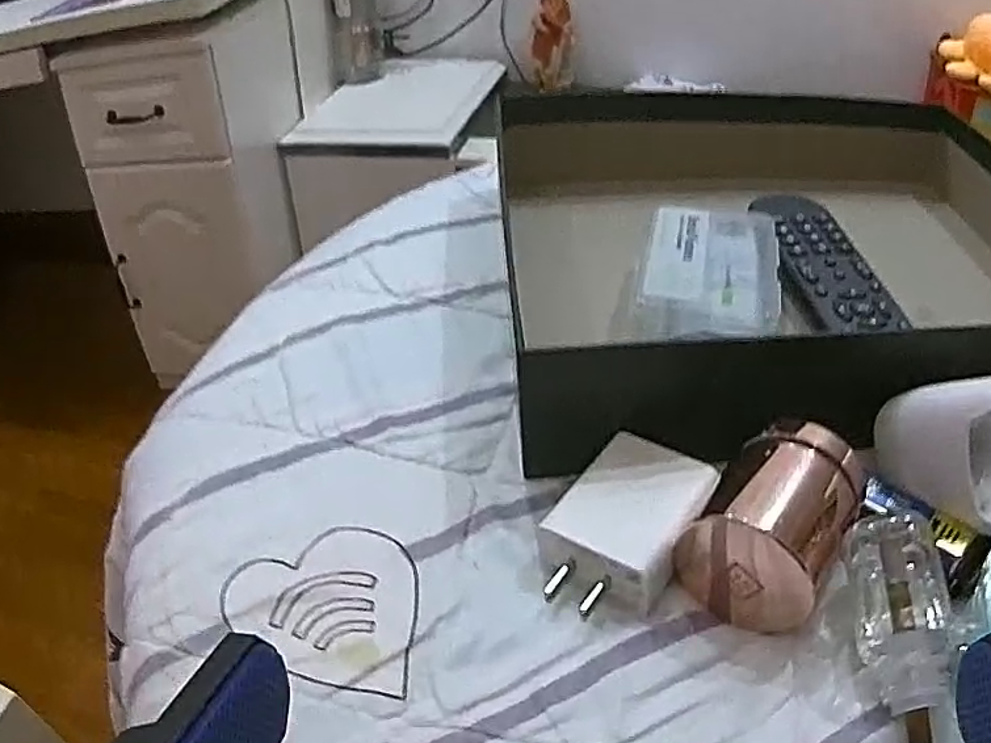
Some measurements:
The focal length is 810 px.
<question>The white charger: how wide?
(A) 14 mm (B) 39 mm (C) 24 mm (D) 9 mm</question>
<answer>(B) 39 mm</answer>
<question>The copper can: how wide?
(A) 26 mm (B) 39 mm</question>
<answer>(B) 39 mm</answer>
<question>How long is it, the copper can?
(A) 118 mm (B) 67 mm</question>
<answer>(B) 67 mm</answer>
